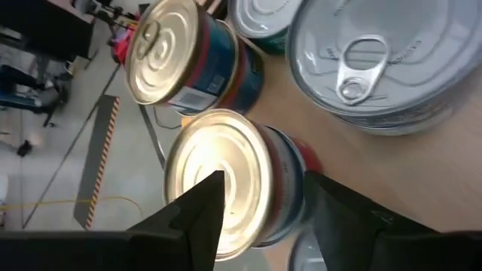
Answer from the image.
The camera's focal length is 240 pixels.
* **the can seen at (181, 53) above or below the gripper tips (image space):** above
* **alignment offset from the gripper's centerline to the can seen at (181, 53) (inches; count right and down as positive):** [-2.0, -2.1]
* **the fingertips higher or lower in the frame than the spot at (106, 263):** higher
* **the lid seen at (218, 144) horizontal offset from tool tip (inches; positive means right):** -0.9
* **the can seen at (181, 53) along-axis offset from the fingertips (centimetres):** 6.8
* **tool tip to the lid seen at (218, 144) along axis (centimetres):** 3.0
